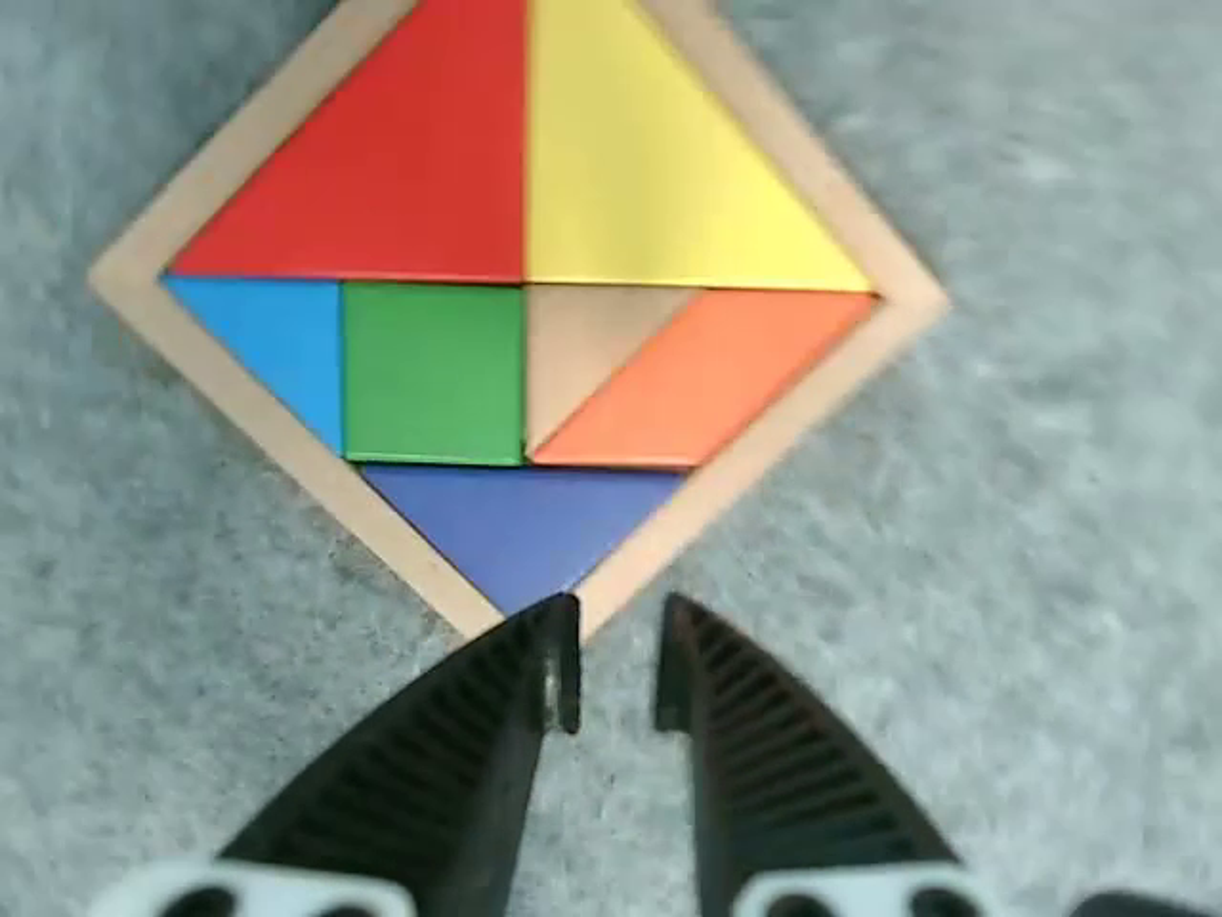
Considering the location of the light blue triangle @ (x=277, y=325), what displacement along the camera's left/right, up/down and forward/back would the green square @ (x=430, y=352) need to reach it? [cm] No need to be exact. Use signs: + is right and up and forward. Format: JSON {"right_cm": -3, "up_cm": 0, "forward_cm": 0}
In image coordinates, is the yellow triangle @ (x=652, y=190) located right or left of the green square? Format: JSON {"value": "right"}
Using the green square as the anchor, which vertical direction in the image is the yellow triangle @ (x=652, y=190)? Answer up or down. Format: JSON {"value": "up"}
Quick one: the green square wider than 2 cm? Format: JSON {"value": true}
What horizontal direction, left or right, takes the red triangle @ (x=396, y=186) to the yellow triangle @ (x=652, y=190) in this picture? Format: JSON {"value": "right"}
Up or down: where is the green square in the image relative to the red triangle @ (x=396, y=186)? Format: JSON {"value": "down"}
